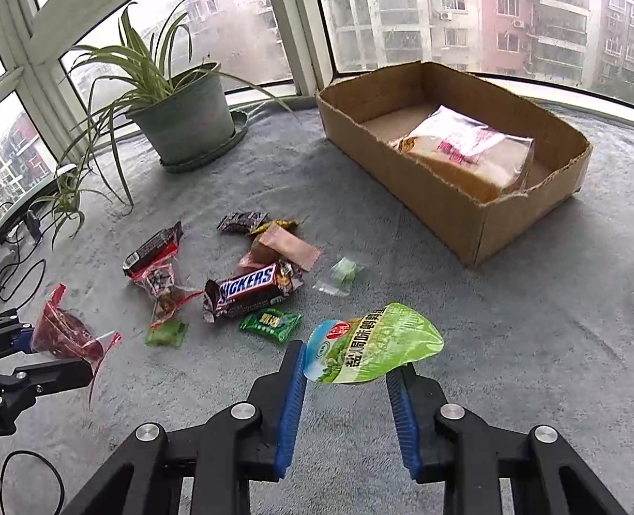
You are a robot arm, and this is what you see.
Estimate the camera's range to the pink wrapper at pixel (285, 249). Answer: It's roughly 25.5 centimeters from the lens.
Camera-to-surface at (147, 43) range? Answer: That's 46.0 centimeters.
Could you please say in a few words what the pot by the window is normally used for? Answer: Growing a plant
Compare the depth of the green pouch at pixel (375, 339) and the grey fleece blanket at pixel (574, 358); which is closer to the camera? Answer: That would be the green pouch.
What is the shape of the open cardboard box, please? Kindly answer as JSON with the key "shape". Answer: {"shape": "rectangular"}
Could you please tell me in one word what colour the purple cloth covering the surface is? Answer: Grey
